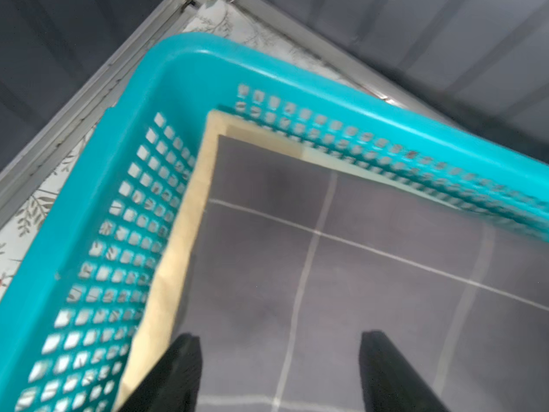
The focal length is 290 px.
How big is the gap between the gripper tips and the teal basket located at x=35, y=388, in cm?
approximately 12.1 cm
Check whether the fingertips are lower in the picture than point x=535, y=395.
no
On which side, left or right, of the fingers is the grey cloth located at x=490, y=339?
right
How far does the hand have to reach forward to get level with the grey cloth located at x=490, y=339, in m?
approximately 0.051 m
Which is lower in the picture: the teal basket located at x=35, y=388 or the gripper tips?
the teal basket located at x=35, y=388
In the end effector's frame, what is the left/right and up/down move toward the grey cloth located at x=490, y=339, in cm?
right 12.6 cm / down 6.8 cm
